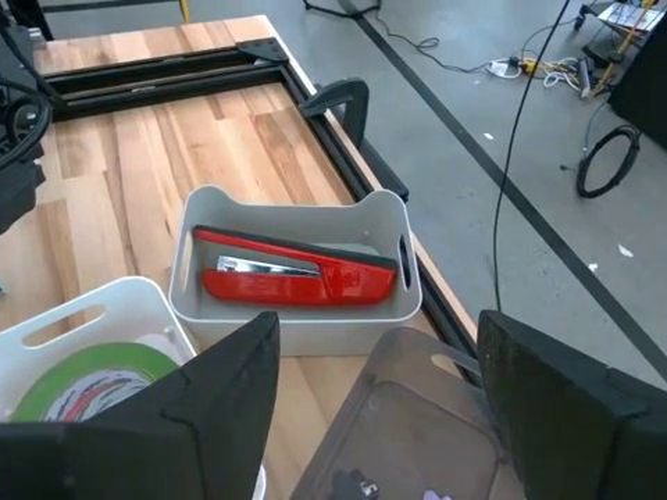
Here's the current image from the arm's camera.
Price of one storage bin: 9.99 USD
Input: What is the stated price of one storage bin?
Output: The stated price of one storage bin is 9.99 USD.
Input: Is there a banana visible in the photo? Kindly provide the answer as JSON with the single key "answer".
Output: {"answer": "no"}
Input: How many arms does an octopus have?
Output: An octopus has eight arms.
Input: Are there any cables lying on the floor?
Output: Yes, there are.
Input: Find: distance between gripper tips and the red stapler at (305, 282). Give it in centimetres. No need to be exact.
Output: 30 cm
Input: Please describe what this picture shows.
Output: The picture shows a wooden work surface holding several plastic bins, one containing a red stapler and another containing a roll of green tape, with dark gripper jaws in the foreground and a grey floor with cables beyond.
